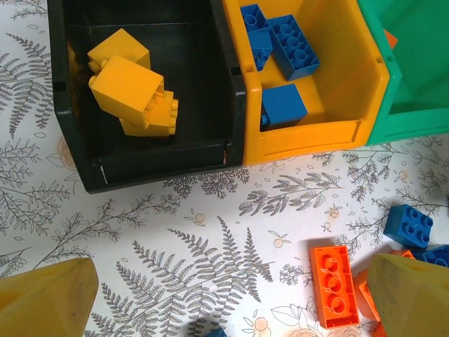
After a 90-degree counterclockwise rotation of the image, is the orange-red brick @ 334,284 positioned below or above the blue brick @ 408,225? Format: JSON
=> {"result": "below"}
From the camera's angle, does the orange-red brick @ 334,284 head right if it's pushed at the blue brick @ 408,225? Format: JSON
=> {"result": "yes"}
If this image loads line by line from the top down, which of the orange-red brick @ 334,284 or the blue brick @ 408,225 appears on screen first? Format: JSON
=> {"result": "the blue brick"}
If the yellow-orange bin @ 309,141 were pushed sideways toward the image's nearest edge, would it go left or right? Format: JSON
=> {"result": "right"}
